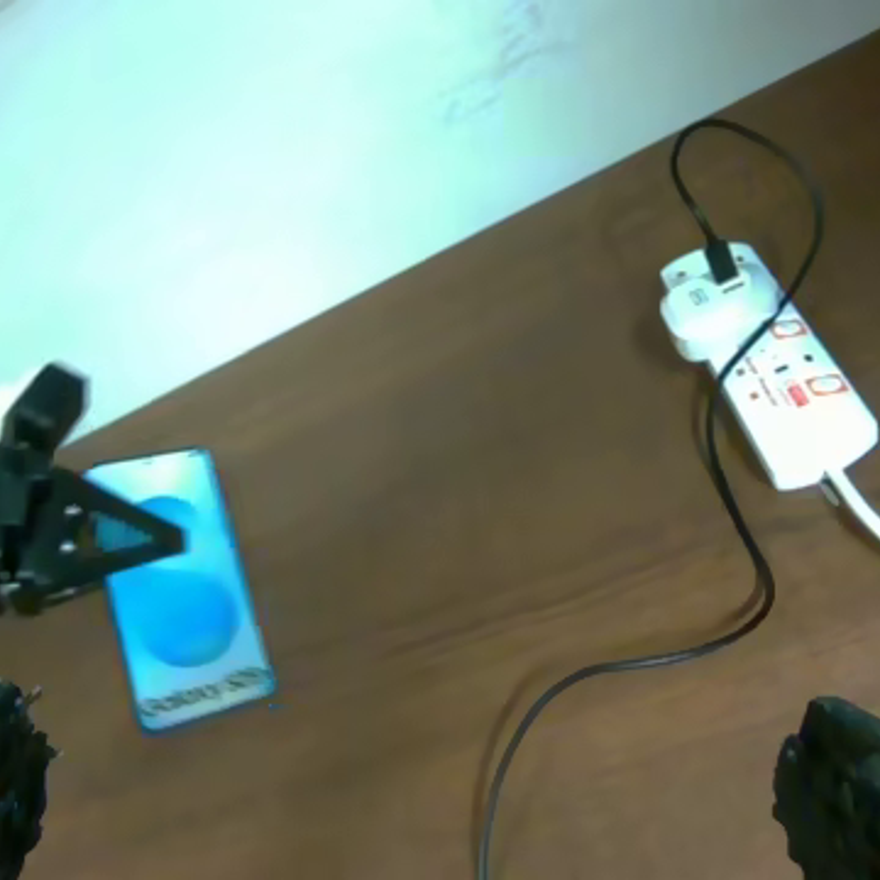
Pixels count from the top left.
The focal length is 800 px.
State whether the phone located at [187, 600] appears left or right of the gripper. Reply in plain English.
Relative to my fingers, the phone located at [187, 600] is on my left.

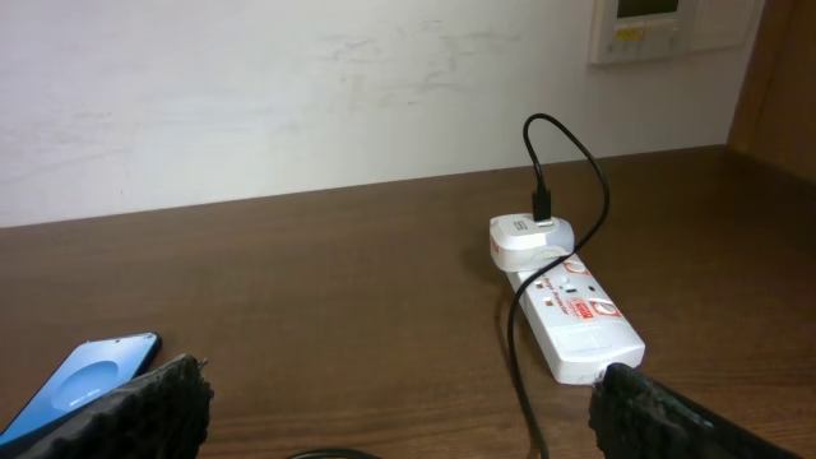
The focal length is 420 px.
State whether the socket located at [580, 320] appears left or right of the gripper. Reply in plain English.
Relative to my fingers, the socket located at [580, 320] is on my right.

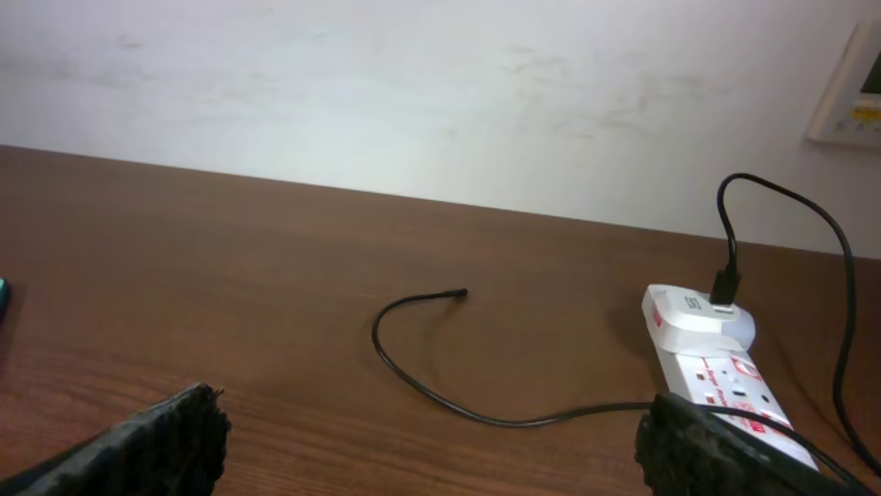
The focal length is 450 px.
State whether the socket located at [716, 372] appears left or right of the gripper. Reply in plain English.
Relative to my fingers, the socket located at [716, 372] is on my right.

